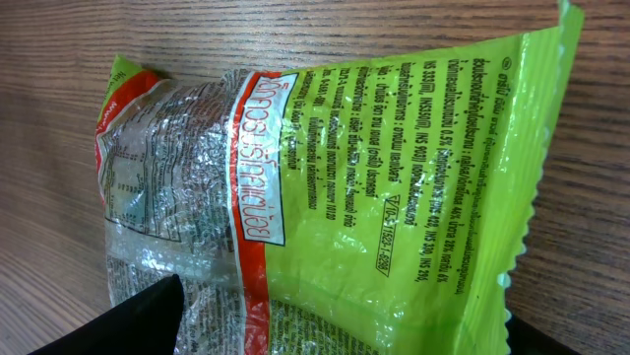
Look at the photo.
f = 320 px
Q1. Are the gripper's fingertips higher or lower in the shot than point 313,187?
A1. lower

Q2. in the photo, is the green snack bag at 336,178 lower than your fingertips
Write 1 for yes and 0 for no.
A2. 0

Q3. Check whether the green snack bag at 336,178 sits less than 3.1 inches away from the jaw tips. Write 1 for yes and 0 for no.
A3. 1

